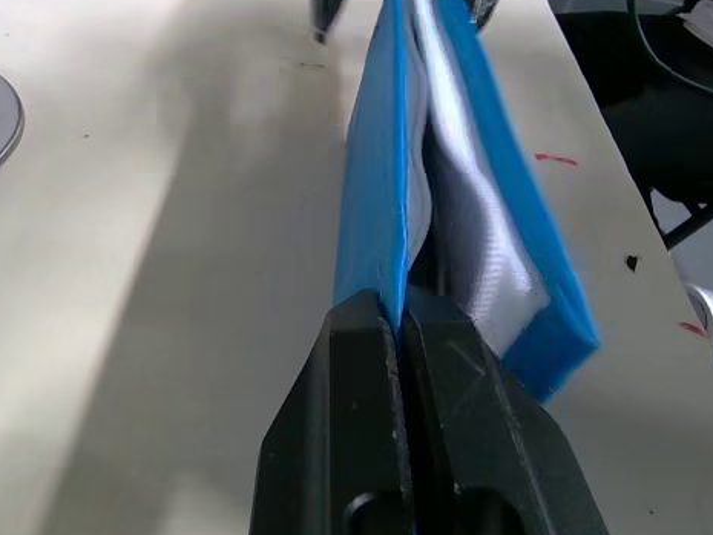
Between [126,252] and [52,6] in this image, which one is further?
[52,6]

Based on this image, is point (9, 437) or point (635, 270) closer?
point (9, 437)

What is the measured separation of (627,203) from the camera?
0.860 feet

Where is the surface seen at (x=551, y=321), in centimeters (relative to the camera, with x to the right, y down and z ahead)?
(3.0, 0.8, 9.4)

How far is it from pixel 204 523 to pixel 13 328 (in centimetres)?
7.6

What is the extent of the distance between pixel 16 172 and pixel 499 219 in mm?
174

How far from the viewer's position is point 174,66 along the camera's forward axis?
26.7cm

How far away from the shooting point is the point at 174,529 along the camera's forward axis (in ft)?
0.446

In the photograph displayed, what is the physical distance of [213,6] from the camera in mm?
315

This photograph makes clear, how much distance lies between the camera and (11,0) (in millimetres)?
285

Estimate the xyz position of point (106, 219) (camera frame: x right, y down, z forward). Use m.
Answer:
(-0.083, -0.016, 0.195)

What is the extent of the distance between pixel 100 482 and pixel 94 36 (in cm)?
21.8

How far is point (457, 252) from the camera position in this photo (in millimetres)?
115

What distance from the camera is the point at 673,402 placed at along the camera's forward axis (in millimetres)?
191

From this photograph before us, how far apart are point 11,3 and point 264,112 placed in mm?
148

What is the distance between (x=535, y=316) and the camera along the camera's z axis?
3.82 inches

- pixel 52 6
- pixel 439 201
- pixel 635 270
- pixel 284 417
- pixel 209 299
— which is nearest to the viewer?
pixel 284 417

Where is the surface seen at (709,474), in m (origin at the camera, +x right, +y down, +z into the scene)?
(0.100, 0.059, 0.176)

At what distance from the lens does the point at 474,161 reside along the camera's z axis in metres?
0.121

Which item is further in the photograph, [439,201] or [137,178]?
[137,178]

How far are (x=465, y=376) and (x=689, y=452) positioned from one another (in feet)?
0.473

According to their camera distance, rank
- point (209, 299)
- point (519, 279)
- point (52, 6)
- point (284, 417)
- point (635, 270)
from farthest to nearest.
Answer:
1. point (52, 6)
2. point (635, 270)
3. point (209, 299)
4. point (519, 279)
5. point (284, 417)

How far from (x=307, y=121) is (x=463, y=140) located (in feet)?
0.467
